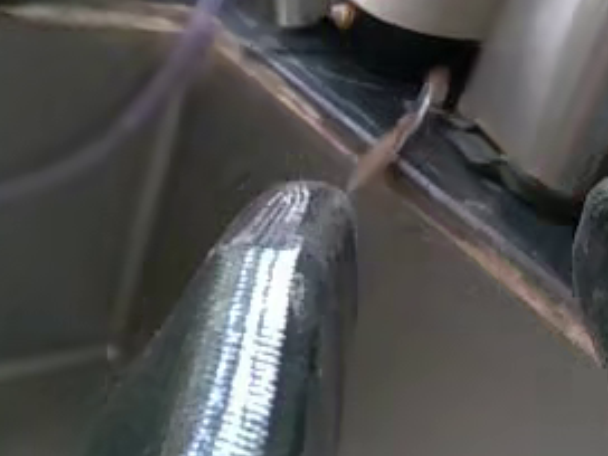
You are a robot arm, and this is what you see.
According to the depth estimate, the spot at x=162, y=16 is 47.7 centimetres from the camera.
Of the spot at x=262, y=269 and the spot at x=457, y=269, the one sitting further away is the spot at x=457, y=269.
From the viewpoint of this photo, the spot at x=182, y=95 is 49.4 centimetres away.
